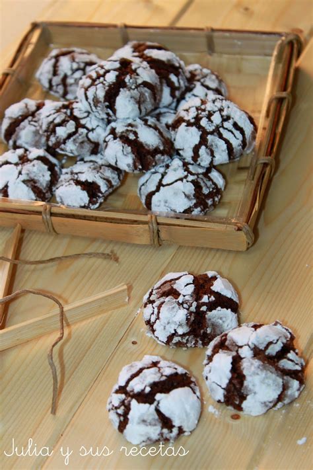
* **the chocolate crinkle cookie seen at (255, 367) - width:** 49 millimeters
